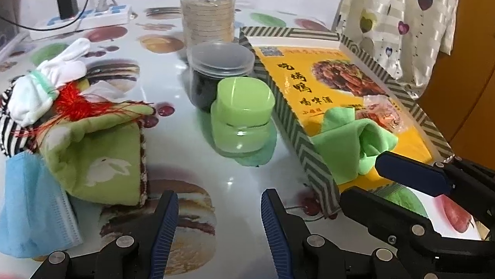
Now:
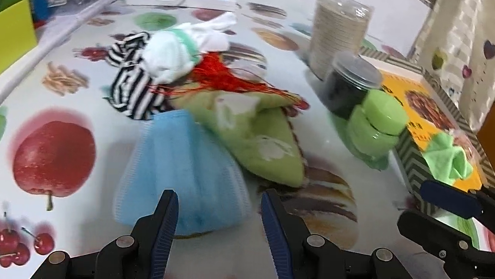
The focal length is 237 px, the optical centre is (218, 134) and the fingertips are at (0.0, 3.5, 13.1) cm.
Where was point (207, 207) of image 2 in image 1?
[38, 235]
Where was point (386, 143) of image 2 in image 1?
[256, 136]
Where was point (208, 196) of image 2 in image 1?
[38, 226]
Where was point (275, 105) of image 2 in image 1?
[105, 126]
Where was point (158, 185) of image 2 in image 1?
[7, 220]
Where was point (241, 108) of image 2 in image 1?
[54, 142]
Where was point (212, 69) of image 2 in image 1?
[68, 100]
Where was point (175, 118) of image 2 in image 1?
[16, 161]
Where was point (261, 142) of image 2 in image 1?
[96, 166]
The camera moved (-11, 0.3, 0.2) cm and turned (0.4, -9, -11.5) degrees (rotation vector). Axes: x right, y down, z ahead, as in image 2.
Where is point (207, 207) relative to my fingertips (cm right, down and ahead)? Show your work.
In image 1: (38, 235)
Lens distortion: too large to triangulate
Depth ≈ 13.6 cm
Right of the camera = (x - centre x) × depth / focal length = (207 - 218) × 13.6 / 237 = -0.6 cm
Down from the camera = (y - centre y) × depth / focal length = (207 - 134) × 13.6 / 237 = 4.2 cm
From the fingertips = (right, down, depth) - fingertips = (-0.6, 4.2, 13.6) - (0.0, 3.5, 13.1) = (-0.6, 0.7, 0.5) cm
Would closing now pinch that exact spot? yes
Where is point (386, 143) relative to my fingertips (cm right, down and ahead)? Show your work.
In image 1: (256, 136)
Lens distortion: too large to triangulate
Depth ≈ 19.4 cm
Right of the camera ≈ 16.9 cm
Down from the camera ≈ 0.9 cm
From the fingertips = (right, down, depth) - fingertips = (16.9, 0.9, 19.4) - (0.0, 3.5, 13.1) = (16.9, -2.6, 6.3) cm
Would closing now pinch that exact spot? no
